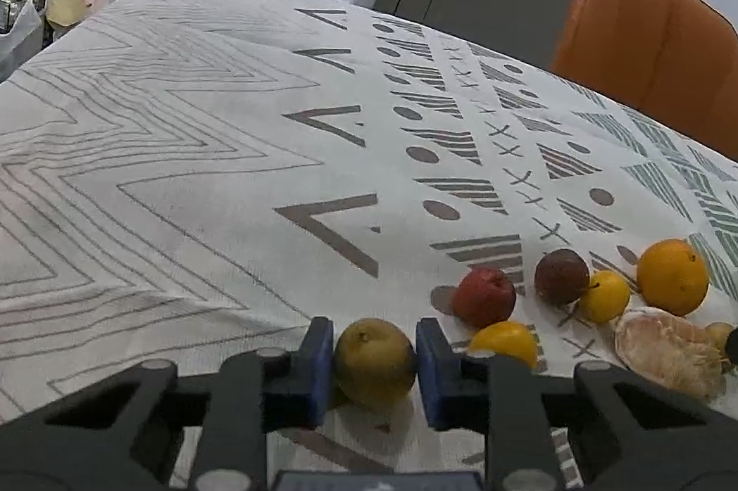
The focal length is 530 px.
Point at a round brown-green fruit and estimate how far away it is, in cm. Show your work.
Pixel: (373, 364)
Edge pixels: (358, 403), (391, 323)
Apparent size = √((391 - 358)² + (403 - 323)²) = 87 px
Real size ≈ 2.3 cm
Depth = focal length × real size / apparent size = 530 × 2.3 / 87 = 14.0 cm
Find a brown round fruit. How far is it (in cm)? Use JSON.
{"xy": [560, 271], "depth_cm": 21.6}
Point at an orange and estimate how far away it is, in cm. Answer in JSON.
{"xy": [670, 271], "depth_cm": 23.8}
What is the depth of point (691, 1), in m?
0.737
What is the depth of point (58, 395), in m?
0.119
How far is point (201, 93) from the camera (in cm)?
25.7
